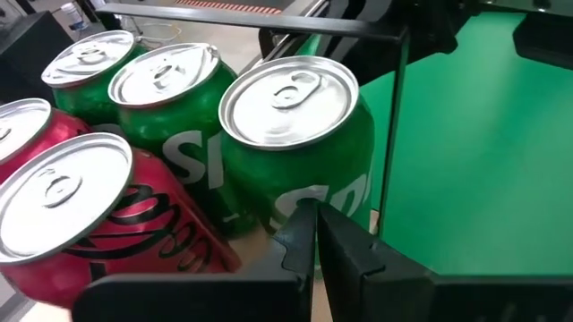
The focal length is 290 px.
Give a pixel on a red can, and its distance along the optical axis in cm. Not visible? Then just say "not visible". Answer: <98, 215>, 9 cm
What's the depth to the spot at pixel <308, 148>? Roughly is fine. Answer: about 10 cm
